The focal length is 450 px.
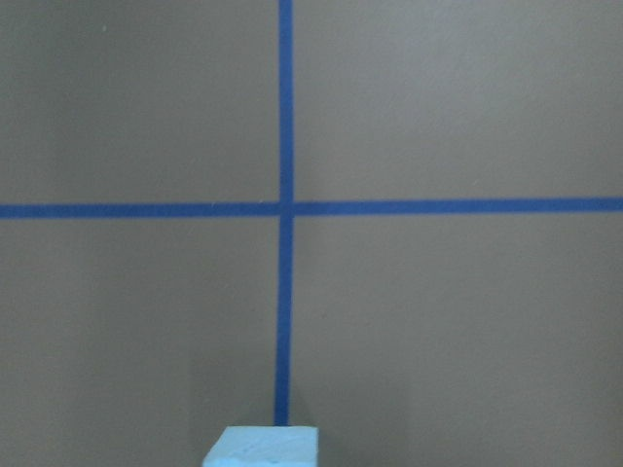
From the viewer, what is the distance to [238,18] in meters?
0.321

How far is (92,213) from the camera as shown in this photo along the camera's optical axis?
0.316m

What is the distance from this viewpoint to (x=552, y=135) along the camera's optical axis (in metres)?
0.325

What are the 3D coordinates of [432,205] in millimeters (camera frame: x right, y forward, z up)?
(87, 322, 19)

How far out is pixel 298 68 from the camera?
32.1 cm

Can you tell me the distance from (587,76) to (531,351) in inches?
8.04

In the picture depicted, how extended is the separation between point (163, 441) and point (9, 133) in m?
0.244

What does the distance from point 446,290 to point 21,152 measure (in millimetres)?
317

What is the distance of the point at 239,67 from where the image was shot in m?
0.322

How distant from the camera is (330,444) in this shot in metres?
0.320

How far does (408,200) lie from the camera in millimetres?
321

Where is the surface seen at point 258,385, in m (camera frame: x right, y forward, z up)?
(-0.038, 0.320, -0.110)

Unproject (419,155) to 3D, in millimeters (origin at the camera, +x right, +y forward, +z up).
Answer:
(77, 323, 55)

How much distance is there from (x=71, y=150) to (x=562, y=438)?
407 mm

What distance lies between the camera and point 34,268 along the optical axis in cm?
31.7

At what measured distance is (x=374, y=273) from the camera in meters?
0.321

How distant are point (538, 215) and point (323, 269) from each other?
6.29 inches

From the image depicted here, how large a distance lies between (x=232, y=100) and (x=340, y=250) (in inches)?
5.21
